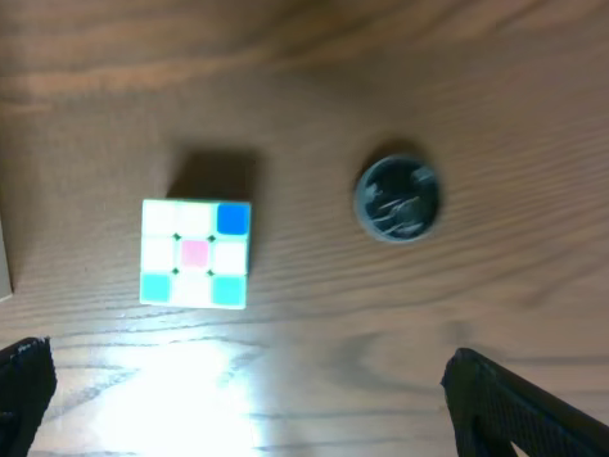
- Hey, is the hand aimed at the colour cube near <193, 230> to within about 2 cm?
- no
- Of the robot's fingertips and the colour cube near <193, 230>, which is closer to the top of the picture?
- the colour cube near <193, 230>
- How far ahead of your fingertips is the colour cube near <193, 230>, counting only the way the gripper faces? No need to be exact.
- roughly 12 cm
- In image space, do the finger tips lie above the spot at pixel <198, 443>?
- yes
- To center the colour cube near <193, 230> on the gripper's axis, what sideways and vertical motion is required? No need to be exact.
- left 3 cm, then down 2 cm
